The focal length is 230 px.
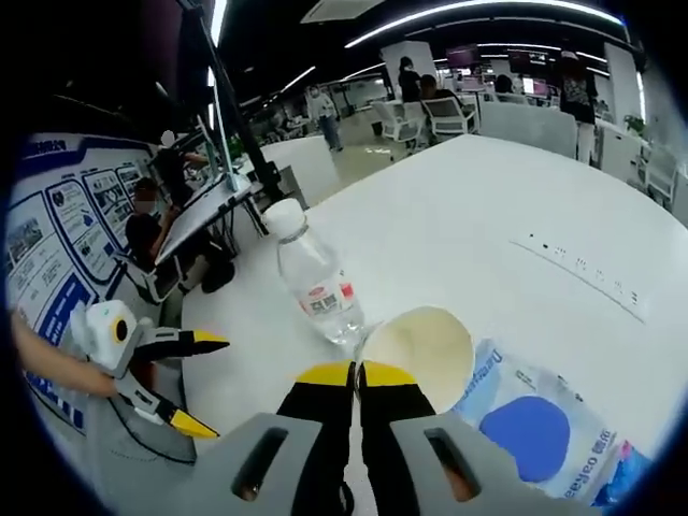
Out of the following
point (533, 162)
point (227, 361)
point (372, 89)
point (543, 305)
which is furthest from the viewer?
point (372, 89)

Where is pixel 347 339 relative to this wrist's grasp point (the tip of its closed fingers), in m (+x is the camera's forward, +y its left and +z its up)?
(0.132, 0.020, -0.037)

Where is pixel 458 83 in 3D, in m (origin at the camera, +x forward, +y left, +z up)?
(2.251, -1.495, 2.574)

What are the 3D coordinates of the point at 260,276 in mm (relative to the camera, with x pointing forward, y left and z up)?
(420, 185, -30)

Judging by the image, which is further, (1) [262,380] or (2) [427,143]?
(2) [427,143]

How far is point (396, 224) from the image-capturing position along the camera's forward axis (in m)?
0.42

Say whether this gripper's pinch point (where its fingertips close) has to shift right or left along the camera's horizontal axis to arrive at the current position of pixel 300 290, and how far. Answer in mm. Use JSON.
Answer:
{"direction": "left", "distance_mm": 59}

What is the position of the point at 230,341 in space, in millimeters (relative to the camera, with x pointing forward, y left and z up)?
(313, 202, -130)

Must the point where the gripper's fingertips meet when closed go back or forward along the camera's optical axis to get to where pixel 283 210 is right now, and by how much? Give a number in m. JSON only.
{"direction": "forward", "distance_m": 0.037}

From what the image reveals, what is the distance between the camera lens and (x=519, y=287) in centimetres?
23.9

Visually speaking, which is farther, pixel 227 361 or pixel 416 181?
pixel 416 181

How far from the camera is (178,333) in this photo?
213mm

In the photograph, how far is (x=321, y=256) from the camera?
18.7cm

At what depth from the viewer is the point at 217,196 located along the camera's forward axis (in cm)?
46.9

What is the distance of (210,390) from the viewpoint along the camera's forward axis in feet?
0.81

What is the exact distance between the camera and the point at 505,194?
1.294ft

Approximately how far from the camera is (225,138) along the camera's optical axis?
0.32 meters

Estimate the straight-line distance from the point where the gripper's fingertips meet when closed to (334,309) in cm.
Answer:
9.1

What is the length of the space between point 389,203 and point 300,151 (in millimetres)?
1588

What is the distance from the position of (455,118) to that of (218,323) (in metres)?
2.84

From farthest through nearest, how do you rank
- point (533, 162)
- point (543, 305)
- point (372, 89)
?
point (372, 89) > point (533, 162) > point (543, 305)

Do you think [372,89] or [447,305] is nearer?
[447,305]

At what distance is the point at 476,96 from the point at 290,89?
12.847 ft

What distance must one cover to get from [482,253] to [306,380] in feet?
1.02

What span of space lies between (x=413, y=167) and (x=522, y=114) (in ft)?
1.96

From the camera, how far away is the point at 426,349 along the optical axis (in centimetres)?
11.5

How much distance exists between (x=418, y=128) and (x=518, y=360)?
304.1 cm
